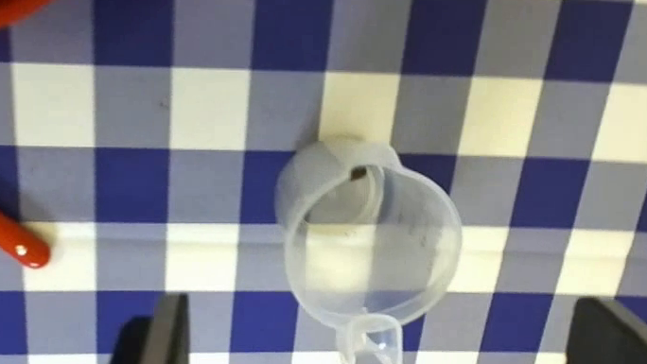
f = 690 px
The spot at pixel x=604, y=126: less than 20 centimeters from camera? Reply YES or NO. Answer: NO
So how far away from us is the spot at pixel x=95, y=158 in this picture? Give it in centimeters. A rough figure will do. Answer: 37 centimeters
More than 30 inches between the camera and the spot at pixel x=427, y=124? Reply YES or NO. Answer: NO
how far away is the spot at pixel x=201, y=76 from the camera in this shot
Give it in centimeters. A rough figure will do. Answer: 37 centimeters
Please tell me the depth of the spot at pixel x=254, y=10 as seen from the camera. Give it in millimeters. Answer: 363 millimeters
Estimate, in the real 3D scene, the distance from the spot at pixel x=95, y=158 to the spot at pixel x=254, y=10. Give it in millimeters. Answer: 115 millimeters
